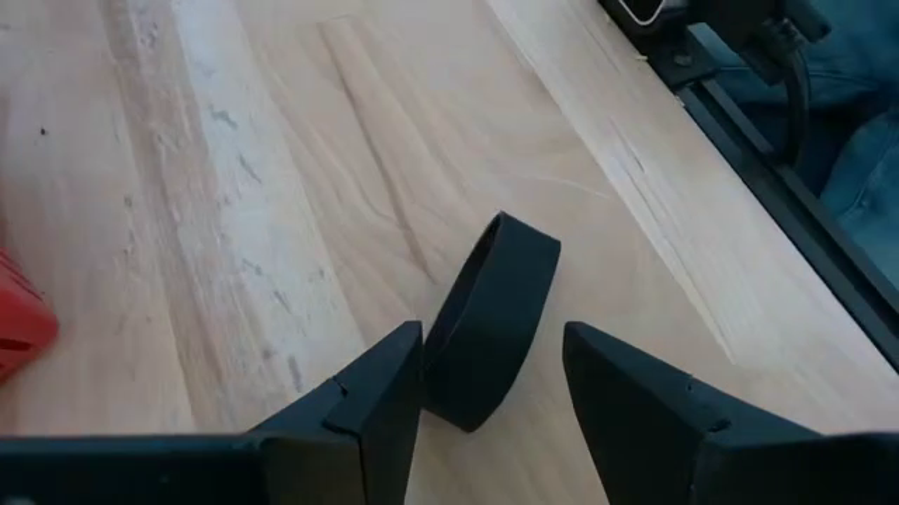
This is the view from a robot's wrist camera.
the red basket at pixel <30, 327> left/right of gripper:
left
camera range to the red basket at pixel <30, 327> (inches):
4.3
